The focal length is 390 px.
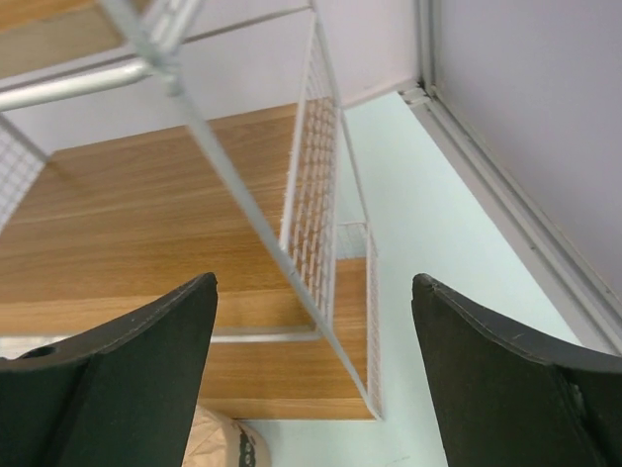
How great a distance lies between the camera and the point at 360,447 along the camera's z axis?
38.1 cm

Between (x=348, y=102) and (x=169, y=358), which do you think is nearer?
(x=169, y=358)

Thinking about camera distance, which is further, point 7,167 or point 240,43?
point 240,43

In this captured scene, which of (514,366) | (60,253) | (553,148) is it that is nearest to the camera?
(514,366)

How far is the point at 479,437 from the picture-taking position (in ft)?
0.287

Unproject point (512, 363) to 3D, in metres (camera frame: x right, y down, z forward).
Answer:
(0.038, 0.025, 0.072)

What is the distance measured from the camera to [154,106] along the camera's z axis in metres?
0.624

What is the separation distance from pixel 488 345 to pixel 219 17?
599 mm

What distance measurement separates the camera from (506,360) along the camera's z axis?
2.93 inches

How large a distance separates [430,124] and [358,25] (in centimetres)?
19.5

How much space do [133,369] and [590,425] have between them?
0.084m

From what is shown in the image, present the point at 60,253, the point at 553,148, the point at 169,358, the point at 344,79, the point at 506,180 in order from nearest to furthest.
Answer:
the point at 169,358
the point at 60,253
the point at 553,148
the point at 506,180
the point at 344,79

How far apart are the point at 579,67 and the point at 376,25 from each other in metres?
0.343

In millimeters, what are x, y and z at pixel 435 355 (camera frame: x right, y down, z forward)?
(39, 38, 120)

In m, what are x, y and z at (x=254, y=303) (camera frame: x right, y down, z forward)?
(-0.031, 0.039, 0.216)

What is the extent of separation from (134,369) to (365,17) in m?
0.646

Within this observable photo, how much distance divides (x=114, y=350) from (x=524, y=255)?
479 millimetres

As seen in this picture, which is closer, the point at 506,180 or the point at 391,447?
the point at 391,447

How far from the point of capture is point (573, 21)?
35.1cm

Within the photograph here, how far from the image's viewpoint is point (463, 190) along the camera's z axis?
20.48 inches

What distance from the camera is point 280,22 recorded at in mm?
576

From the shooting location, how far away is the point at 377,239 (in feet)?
1.682

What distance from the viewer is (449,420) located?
10.7 cm
